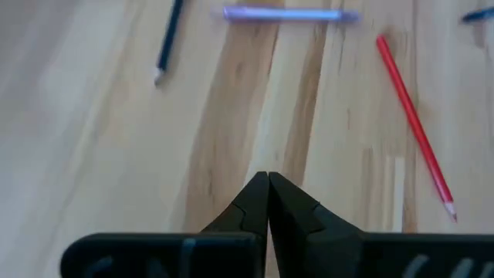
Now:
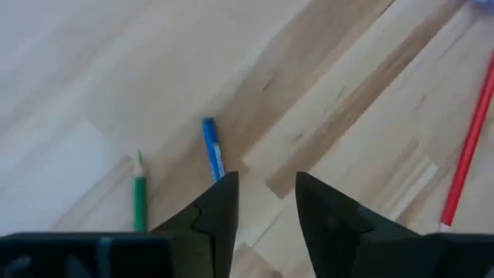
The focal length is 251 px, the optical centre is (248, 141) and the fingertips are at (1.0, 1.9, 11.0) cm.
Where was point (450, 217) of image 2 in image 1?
[448, 193]
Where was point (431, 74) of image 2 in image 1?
[341, 91]
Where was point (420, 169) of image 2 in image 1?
[389, 168]
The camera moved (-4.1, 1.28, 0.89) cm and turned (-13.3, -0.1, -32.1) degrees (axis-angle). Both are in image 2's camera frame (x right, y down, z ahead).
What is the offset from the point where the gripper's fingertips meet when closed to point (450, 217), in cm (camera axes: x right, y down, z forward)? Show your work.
Same point in image 1: (448, 193)
Lens distortion: small
Corrected for the turn = (448, 193) rotated by (13.3, 0.1, 32.1) degrees = (396, 228)
Disparity in x = 396 - 450 = -54 px
Pixels from centre = 396 - 248 = 148 px
Depth = (focal length × move right - pixels from centre × move ahead) / disparity = (251 × (-4.1) - 148 × 0.89) / (-54) = (-1029.1 - 131.72) / (-54) = -1160.82 / (-54) = 21.5 cm
Right of the camera ≈ 17.5 cm
Down from the camera ≈ 6.6 cm
From the fingertips = (right, down, depth) - fingertips = (17.5, 6.6, 21.5) - (1.0, 1.9, 11.0) = (16.5, 4.7, 10.5) cm
Between the fingers? no
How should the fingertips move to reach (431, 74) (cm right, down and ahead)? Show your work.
Same point in image 1: (341, 91)
Lens distortion: small
Corrected for the turn = (341, 91) rotated by (13.3, 0.1, 32.1) degrees = (375, 92)
Disparity in x = 375 - 431 = -56 px
Pixels from centre = 375 - 248 = 127 px
Depth = (focal length × move right - pixels from centre × move ahead) / disparity = (251 × (-4.1) - 127 × 0.89) / (-56) = (-1029.1 - 113.03) / (-56) = -1142.13 / (-56) = 20.4 cm
Right of the camera = (x - centre x) × depth / focal length = (431 - 248) × 20.4 / 251 = 14.9 cm
Down from the camera = (y - centre y) × depth / focal length = (74 - 141) × 20.4 / 251 = -5.4 cm
From the fingertips = (right, down, depth) - fingertips = (14.9, -5.4, 20.4) - (1.0, 1.9, 11.0) = (13.9, -7.3, 9.4) cm
Between the fingers? no
